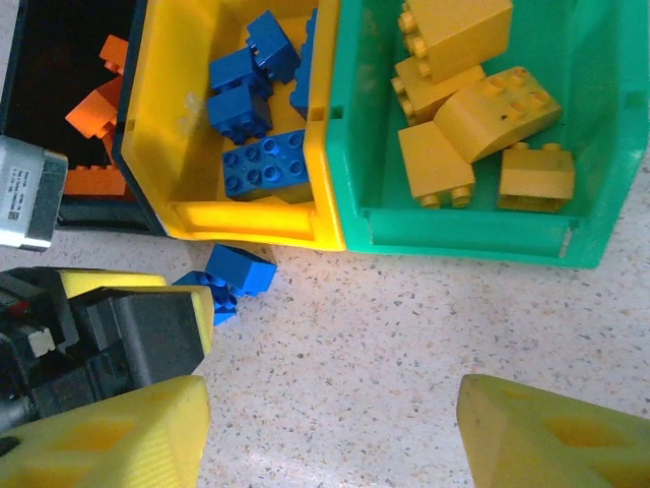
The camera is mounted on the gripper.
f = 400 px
the green bin at pixel x=457, y=229 left or right of hand - right
tool tip to the green bin at pixel x=457, y=229 along axis - 4.2 inches
